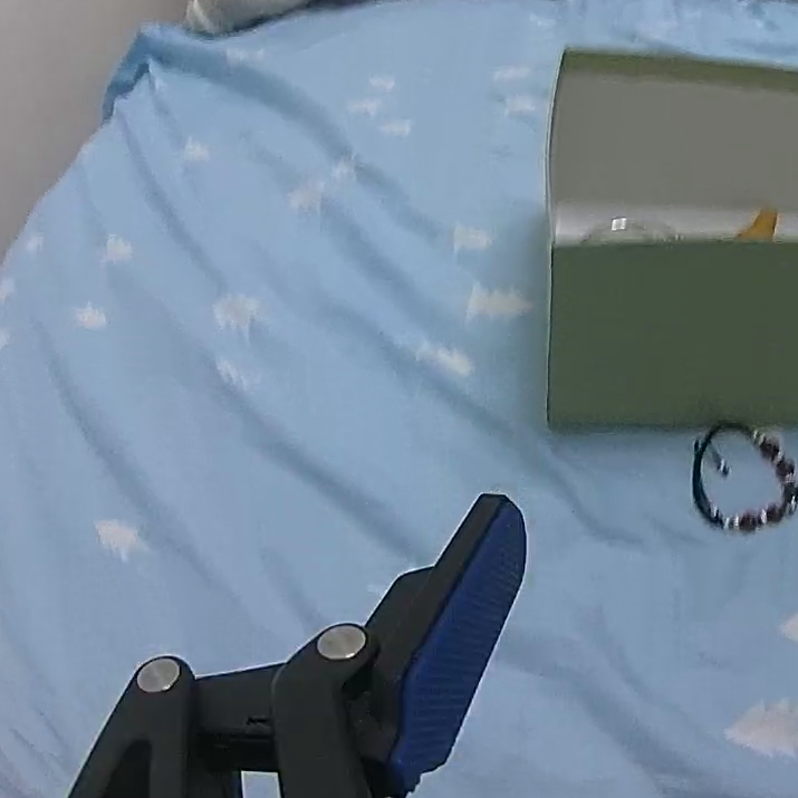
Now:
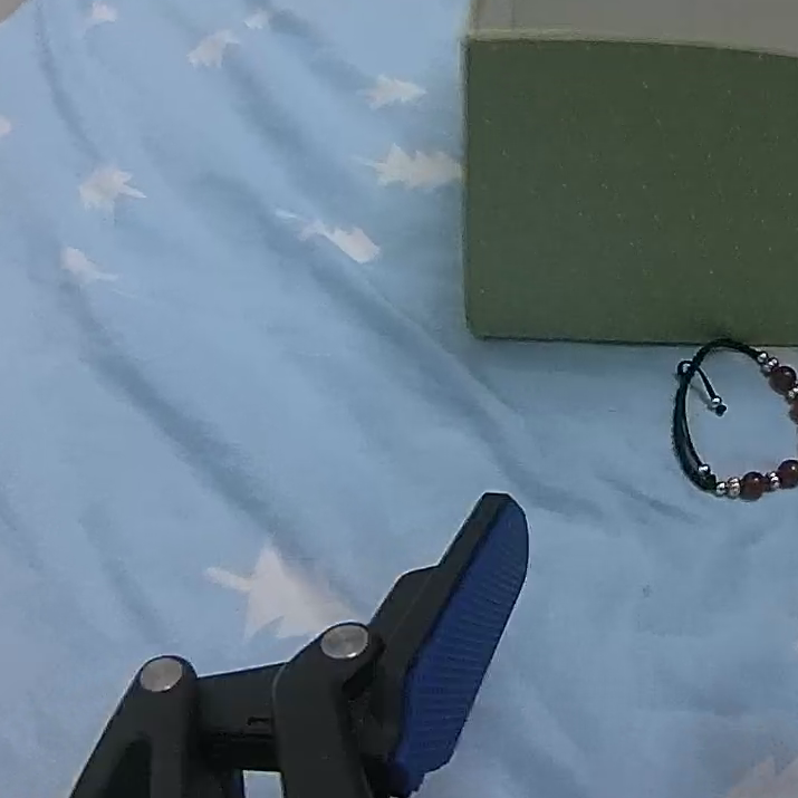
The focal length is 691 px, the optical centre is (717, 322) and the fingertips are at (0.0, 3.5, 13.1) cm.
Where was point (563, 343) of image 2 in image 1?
[614, 430]
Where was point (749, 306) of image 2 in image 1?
[742, 398]
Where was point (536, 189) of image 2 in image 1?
[595, 330]
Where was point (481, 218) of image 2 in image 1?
[560, 349]
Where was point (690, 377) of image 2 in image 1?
[704, 450]
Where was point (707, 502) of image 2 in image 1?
[717, 534]
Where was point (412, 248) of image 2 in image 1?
[499, 363]
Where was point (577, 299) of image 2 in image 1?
[623, 399]
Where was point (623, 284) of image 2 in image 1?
[654, 388]
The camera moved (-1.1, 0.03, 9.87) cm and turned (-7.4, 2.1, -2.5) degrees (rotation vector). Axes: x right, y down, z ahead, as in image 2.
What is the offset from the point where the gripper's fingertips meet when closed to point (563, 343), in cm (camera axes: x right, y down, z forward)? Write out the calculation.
In image 1: (614, 430)
Lens distortion: small
Without the rotation = (614, 430) rotated by (7.4, -2.1, 2.5) degrees = (587, 335)
Disparity in x = 587 - 563 = 24 px
Pixels from centre = 587 - 717 = -130 px
Depth = (focal length · move right - pixels from centre · move ahead) / disparity = (691 · (-1.1) - (-130) · 9.87) / 24 = (-760.1 - (-1283.1)) / 24 = 523 / 24 = 21.8 cm
Right of the camera = (x - centre x) · depth / focal length = (563 - 717) · 21.8 / 691 = -4.9 cm
Down from the camera = (y - centre y) · depth / focal length = (343 - 322) · 21.8 / 691 = 0.7 cm
From the fingertips = (right, down, depth) - fingertips = (-4.9, 0.7, 21.8) - (0.0, 3.5, 13.1) = (-4.9, -2.8, 8.7) cm
Between the fingers? no
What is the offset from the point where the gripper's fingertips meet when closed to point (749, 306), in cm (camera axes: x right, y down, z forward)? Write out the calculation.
In image 1: (742, 398)
Lens distortion: small
Without the rotation = (742, 398) rotated by (7.4, -2.1, 2.5) degrees = (715, 309)
Disparity in x = 715 - 749 = -34 px
Pixels from centre = 715 - 717 = -2 px
Depth = (focal length · move right - pixels from centre · move ahead) / disparity = (691 · (-1.1) - (-2) · 9.87) / (-34) = (-760.1 - (-19.74)) / (-34) = -740.36 / (-34) = 21.8 cm
Right of the camera = (x - centre x) · depth / focal length = (749 - 717) · 21.8 / 691 = 1.0 cm
Down from the camera = (y - centre y) · depth / focal length = (306 - 322) · 21.8 / 691 = -0.5 cm
From the fingertips = (right, down, depth) - fingertips = (1.0, -0.5, 21.8) - (0.0, 3.5, 13.1) = (1.0, -4.0, 8.7) cm
Between the fingers? no
